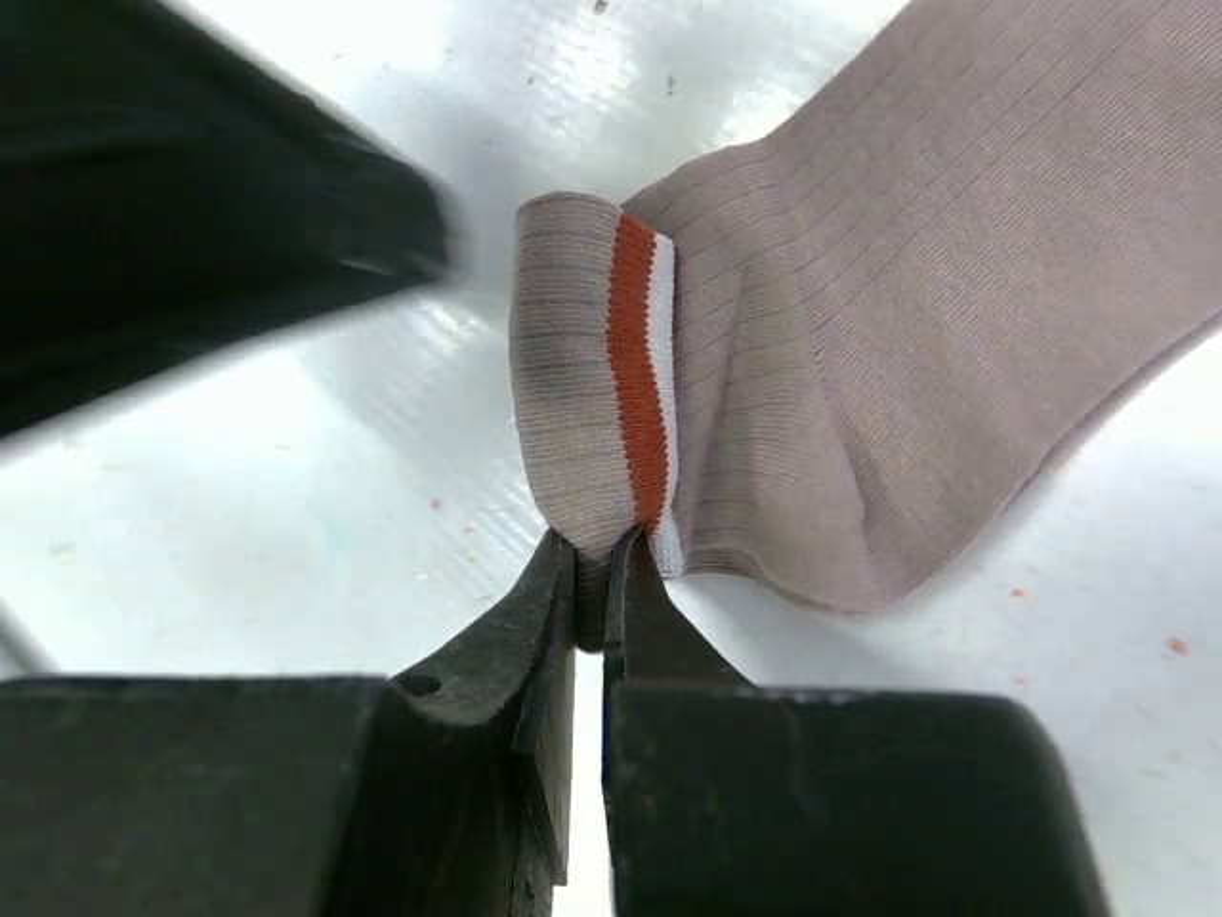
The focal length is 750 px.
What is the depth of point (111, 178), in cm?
7.5
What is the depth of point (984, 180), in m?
0.138
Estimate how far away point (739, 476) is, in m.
0.158
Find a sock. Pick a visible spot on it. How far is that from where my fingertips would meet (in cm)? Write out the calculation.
Where the fingertips would meet: pixel (599, 548), depth ≈ 14.9 cm
Sock: pixel (799, 362), depth ≈ 15.2 cm
Forward = object depth − fingertip depth = 15.2 − 14.9 = 0.3 cm
Right of the fingertips ≈ 4.0 cm
Down from the fingertips ≈ -3.7 cm
Straight-line distance = √(forward² + right² + down²) = √(0.3² + 4.0² + (-3.7)²) = 5.5 cm
